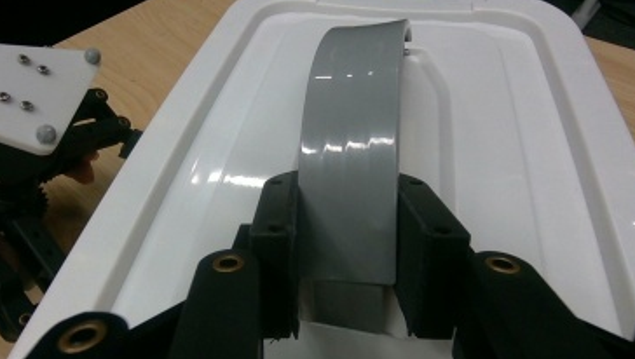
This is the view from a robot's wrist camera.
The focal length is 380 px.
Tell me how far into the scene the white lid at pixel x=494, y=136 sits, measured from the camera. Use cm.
Approx. 14.9 centimetres.
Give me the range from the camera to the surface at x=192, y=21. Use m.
Approx. 0.447 metres.
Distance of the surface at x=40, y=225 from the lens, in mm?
Approx. 171 millimetres.
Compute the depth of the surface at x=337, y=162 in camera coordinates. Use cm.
Approx. 9.6 centimetres.
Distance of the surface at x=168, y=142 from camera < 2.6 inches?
No.
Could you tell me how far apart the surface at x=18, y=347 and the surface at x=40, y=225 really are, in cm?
Approx. 10.4 centimetres.
